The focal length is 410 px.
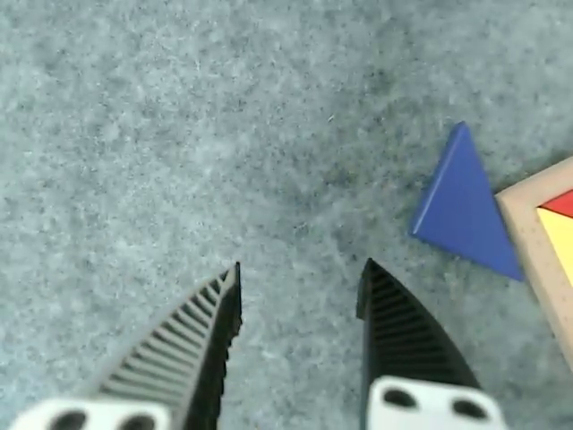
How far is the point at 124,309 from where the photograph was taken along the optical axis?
0.163m

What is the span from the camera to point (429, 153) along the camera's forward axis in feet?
0.495

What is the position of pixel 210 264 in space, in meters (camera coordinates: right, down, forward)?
(-0.026, 0.021, 0.159)

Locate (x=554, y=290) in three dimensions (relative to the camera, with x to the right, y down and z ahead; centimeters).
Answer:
(10.6, 3.0, 15.7)

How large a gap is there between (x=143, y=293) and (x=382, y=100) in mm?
117

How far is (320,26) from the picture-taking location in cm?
14.2

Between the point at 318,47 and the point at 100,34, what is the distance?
0.076m

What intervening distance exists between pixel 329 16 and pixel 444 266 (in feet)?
0.335

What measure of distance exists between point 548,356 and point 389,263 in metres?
0.076

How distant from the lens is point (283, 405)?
17.3 cm

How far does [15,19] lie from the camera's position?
5.64 inches

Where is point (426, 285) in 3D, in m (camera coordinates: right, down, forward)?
(0.058, 0.029, 0.160)

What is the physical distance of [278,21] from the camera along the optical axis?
141mm

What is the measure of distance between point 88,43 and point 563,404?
0.767 feet

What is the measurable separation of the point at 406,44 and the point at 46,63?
128mm

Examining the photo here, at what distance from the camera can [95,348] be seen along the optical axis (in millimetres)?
166

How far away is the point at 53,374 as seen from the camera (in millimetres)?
169

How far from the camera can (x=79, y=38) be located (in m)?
0.144
